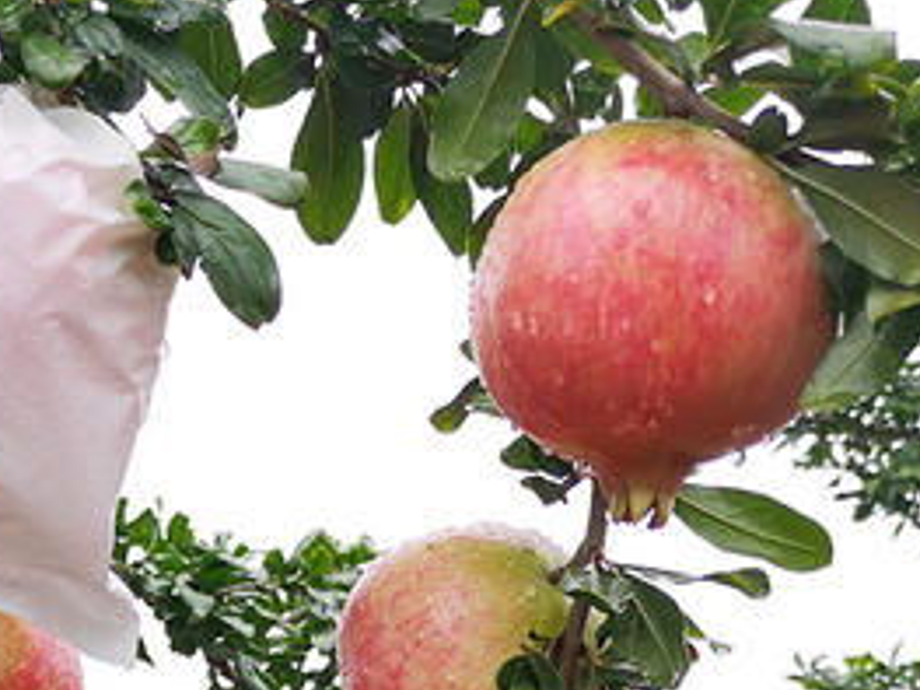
(1) What's the z-distance of the green leaf at x=876, y=222 from the camera (cm)? Use a full sentence.
Solution: From the look of it, the green leaf at x=876, y=222 is 67.1 centimetres from the camera.
(2) Does the camera see the ripe red pomegranate at x=648, y=306 from a shorter distance than the spot at pixel x=407, y=660? (Y/N)
Solution: Y.
(3) Give the depth of the spot at pixel x=669, y=218 relative to the camera. Measure in cm. Use a full sentence.
Solution: In this image, the depth of the spot at pixel x=669, y=218 is roughly 67.4 centimetres.
